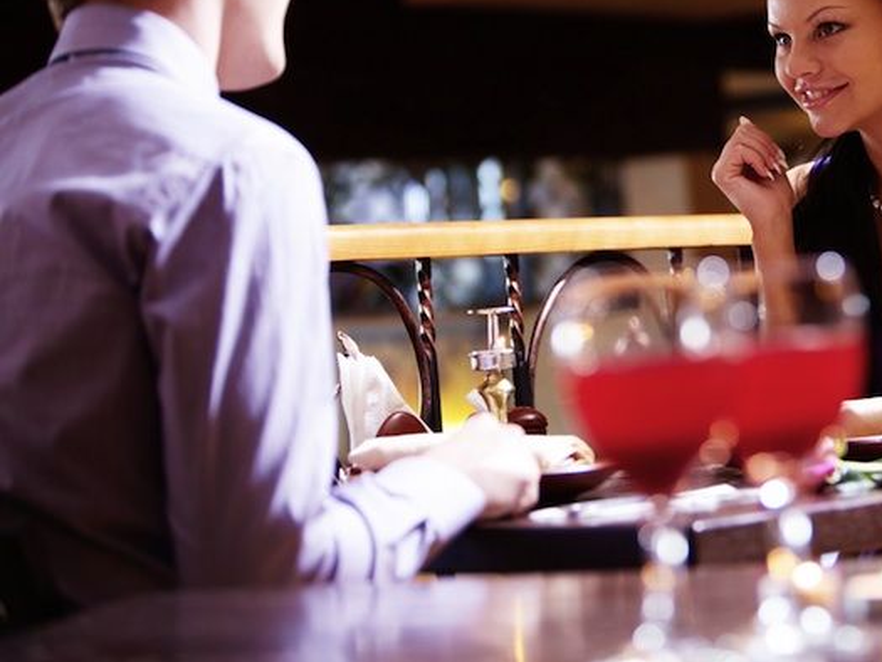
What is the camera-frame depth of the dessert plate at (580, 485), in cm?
227.5
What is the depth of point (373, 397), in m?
2.590
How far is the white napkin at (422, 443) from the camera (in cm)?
231.7
